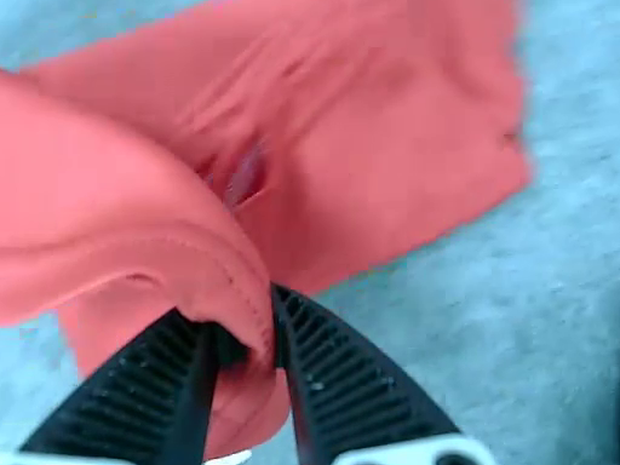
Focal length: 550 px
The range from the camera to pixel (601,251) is 26 cm.
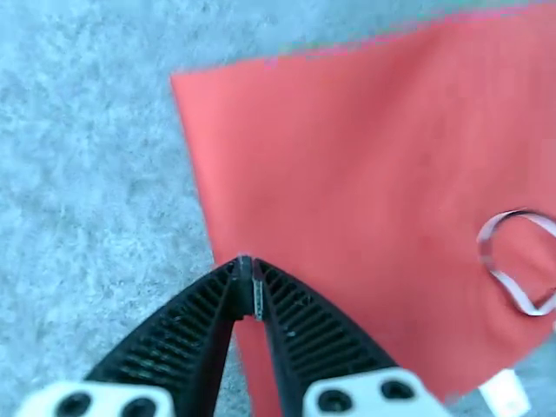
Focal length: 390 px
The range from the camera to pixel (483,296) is 18 cm.
